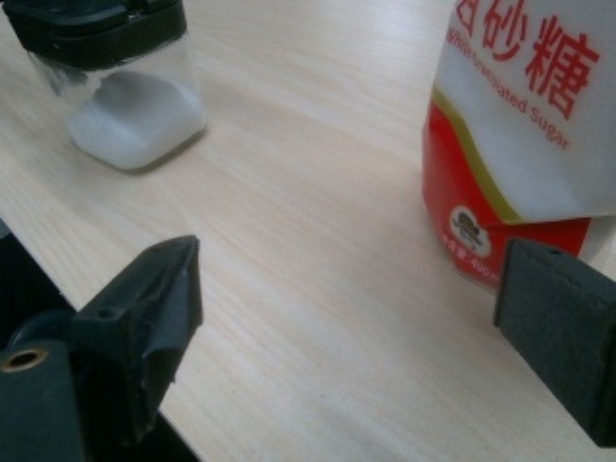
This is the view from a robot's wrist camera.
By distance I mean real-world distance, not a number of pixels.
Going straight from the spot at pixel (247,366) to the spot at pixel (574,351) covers twelve centimetres.
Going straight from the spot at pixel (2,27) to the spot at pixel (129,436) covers fifty-four centimetres.
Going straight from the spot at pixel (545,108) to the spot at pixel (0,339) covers thirty-five centimetres.
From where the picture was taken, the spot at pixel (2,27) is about forty-four centimetres away.
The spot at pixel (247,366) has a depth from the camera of seventeen centimetres.
